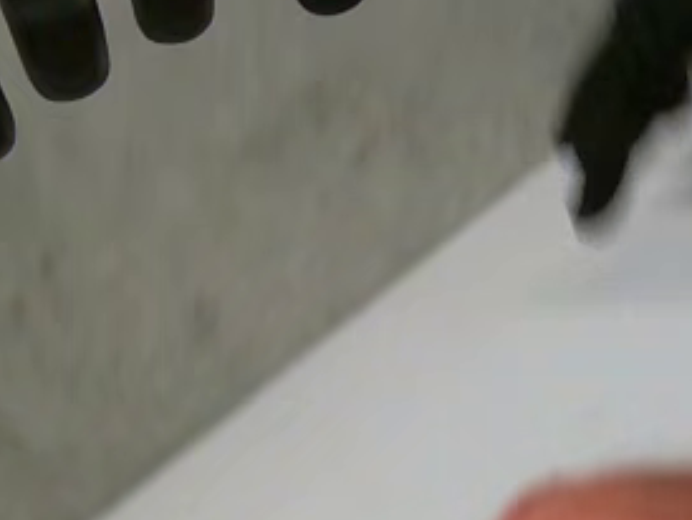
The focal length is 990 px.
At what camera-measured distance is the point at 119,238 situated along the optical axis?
0.713 metres

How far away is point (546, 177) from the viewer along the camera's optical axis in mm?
912

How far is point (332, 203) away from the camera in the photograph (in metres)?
0.821

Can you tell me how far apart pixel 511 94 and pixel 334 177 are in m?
0.225

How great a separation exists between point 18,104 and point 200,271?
171 mm

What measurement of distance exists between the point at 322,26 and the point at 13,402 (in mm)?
388

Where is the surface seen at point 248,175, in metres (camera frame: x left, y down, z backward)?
(0.075, -0.064, -0.779)

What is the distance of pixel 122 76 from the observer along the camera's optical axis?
724 millimetres

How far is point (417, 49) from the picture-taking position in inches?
34.98

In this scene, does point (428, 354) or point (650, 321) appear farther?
point (428, 354)

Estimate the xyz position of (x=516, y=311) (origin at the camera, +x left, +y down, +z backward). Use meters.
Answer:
(-0.110, 0.034, -0.643)

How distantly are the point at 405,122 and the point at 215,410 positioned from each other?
0.304 m

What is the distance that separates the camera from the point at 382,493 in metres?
0.499

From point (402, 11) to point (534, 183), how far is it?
0.627 ft

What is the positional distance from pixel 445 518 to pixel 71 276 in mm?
354

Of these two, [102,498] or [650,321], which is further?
[102,498]

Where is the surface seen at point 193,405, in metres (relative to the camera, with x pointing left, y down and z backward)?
(0.114, 0.109, -0.733)

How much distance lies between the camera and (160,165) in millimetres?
737

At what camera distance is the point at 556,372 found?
0.530m

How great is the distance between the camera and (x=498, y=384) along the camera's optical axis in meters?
0.552

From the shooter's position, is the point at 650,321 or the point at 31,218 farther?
the point at 31,218
